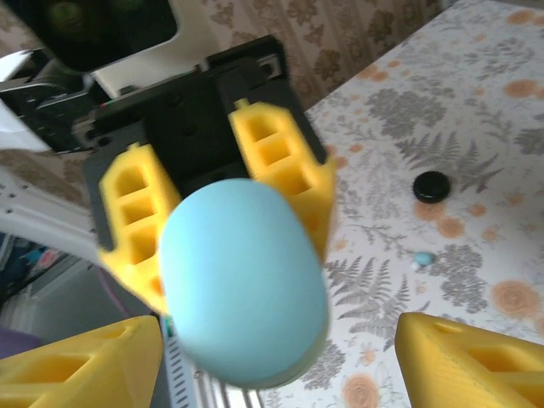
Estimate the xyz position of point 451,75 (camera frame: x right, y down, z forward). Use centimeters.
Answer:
(30.7, -22.3, 56.9)

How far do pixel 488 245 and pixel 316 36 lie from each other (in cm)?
52.9

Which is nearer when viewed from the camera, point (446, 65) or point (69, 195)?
point (446, 65)

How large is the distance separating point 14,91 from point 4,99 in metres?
0.012

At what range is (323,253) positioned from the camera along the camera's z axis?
0.332ft

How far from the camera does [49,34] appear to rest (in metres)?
0.094

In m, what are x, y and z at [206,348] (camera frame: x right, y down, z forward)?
(-0.016, 0.034, 0.077)

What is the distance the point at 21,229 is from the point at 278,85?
395mm

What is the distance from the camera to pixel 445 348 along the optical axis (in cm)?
6.9

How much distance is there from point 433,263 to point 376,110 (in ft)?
1.038

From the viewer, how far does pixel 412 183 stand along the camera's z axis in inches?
19.11

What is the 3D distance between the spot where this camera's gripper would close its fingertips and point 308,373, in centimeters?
35.6

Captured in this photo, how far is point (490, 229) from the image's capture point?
39.8cm

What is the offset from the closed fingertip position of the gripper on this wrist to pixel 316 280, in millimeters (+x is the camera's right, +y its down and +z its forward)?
(9, -17, -11)

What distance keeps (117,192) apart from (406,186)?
17.73 inches

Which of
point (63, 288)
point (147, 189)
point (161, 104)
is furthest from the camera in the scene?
point (63, 288)

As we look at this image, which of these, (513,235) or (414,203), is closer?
(513,235)

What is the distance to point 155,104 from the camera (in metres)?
0.131

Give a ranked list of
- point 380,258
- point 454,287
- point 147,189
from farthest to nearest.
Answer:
1. point 380,258
2. point 454,287
3. point 147,189

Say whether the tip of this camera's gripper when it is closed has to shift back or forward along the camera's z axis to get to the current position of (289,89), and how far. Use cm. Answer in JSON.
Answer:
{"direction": "forward", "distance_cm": 3.0}

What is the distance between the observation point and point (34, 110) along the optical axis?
0.697 feet

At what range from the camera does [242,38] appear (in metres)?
0.646

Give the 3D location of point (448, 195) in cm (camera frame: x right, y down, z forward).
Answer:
(23.6, -1.1, 44.7)

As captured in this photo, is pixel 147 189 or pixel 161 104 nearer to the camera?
pixel 147 189

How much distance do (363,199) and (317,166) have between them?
419mm

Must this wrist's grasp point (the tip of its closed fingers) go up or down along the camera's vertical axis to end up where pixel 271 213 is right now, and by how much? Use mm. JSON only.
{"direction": "up", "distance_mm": 33}

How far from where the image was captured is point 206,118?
0.467 feet
